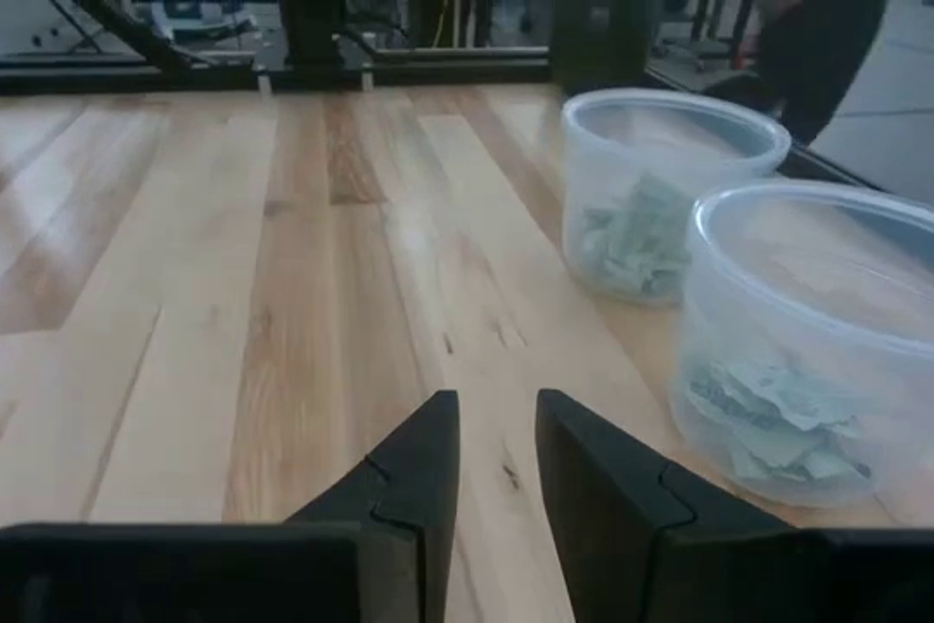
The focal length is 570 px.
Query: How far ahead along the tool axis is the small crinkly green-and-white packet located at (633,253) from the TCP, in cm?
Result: 18.4 centimetres
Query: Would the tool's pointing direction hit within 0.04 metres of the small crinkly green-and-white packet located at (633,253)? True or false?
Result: false
